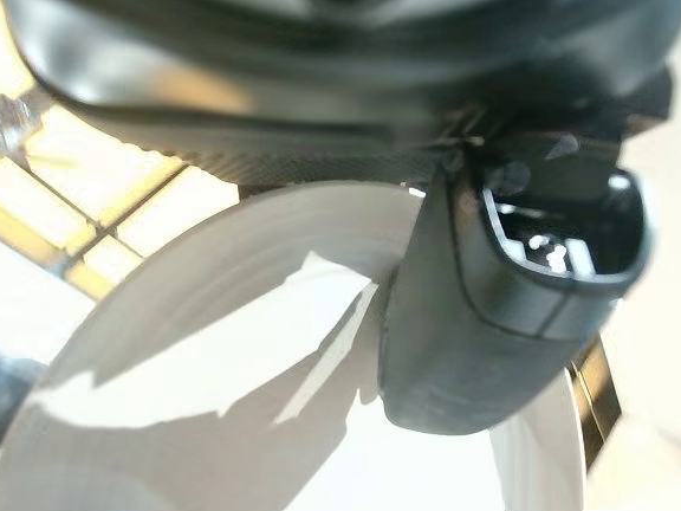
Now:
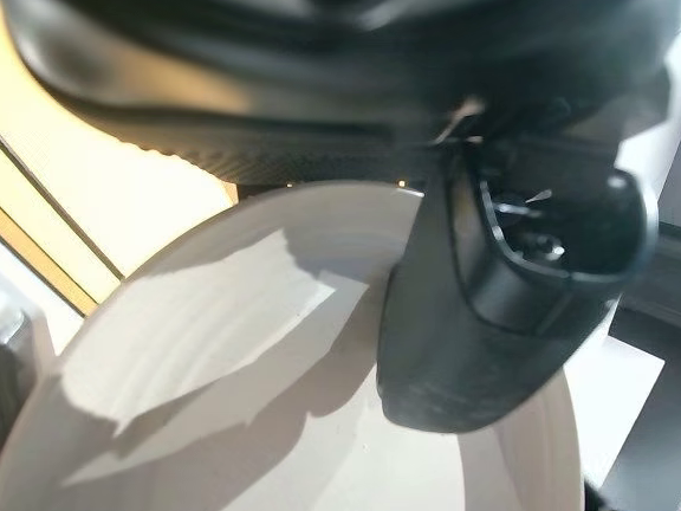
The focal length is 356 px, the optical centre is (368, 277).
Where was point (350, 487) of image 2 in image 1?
out of view
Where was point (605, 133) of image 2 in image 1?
on the gripper
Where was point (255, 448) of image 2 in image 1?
out of view
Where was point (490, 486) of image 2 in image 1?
out of view
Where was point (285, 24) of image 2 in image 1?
on the gripper
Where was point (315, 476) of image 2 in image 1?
out of view
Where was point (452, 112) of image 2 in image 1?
on the gripper
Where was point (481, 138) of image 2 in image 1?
on the gripper
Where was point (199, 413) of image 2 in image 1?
out of view
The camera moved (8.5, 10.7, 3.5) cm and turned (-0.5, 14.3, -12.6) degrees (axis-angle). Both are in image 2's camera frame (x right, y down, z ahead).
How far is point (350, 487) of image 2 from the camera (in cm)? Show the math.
In image 1: out of view, so can't triangulate
Estimated depth ~ 12.3 cm
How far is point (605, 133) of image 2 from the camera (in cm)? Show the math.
In image 1: it moves with the camera, so can't triangulate
Estimated depth ~ 5.7 cm
